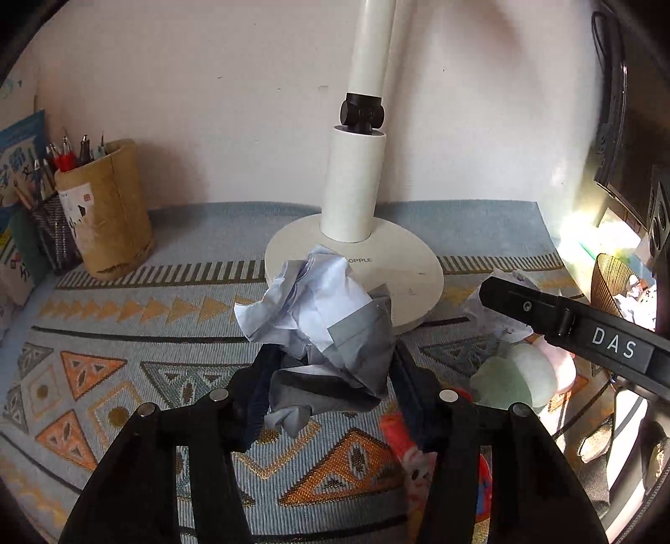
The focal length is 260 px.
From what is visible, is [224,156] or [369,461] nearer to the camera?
[369,461]

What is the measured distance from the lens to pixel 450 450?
0.05 metres

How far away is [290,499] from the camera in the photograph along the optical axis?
0.09 metres

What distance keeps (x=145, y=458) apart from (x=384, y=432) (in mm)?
112

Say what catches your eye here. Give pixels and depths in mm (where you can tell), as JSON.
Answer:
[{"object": "red snack packet", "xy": [423, 460], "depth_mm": 94}, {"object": "tan pen holder", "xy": [105, 209]}, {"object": "patterned mat", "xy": [105, 368]}]

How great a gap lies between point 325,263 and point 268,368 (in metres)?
0.04

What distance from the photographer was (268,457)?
0.11 metres

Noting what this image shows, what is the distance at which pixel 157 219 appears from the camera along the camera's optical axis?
0.814 feet

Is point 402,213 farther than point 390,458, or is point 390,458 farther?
point 402,213

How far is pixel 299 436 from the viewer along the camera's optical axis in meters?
0.12

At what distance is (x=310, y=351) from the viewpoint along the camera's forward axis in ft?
0.31

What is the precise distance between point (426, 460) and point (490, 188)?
345mm

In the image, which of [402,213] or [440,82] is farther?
[402,213]

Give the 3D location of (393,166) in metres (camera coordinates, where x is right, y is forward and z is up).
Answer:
(0.070, 0.268, 0.129)

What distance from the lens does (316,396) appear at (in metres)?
0.08

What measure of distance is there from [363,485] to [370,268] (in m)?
0.16

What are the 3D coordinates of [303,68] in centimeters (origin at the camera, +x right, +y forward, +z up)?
(-2.7, 18.4, 20.1)

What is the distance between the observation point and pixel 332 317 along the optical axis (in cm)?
9.4
